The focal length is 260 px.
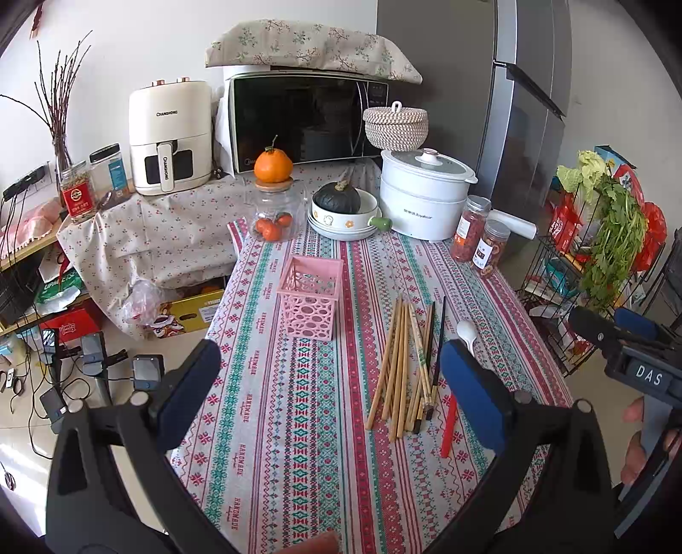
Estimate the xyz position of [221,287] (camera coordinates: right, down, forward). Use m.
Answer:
(-0.320, 0.057, 0.735)

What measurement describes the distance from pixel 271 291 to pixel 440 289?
0.315 metres

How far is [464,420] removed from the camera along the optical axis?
26.5 centimetres

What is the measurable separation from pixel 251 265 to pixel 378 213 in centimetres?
30.7

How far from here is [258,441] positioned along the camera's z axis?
0.246 m

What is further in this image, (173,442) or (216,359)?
(216,359)

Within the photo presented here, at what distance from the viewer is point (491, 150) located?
0.584 m

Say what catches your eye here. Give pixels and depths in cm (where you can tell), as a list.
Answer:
- red spoon (448, 426): 25.9 cm
- white spoon (466, 335)
- glass jar (275, 213)
- empty pink lattice basket (310, 296): 30.9 cm

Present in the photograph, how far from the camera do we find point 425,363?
1.103 ft

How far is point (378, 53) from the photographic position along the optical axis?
1.705 feet

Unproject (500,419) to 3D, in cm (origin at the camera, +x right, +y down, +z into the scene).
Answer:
(5.2, 4.6, 5.7)

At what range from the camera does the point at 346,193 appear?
545mm

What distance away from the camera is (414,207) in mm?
540

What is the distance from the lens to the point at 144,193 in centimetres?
53.7

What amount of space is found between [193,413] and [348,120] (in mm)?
738

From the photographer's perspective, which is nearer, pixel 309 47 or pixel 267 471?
pixel 267 471

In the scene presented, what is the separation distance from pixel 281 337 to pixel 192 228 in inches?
16.69
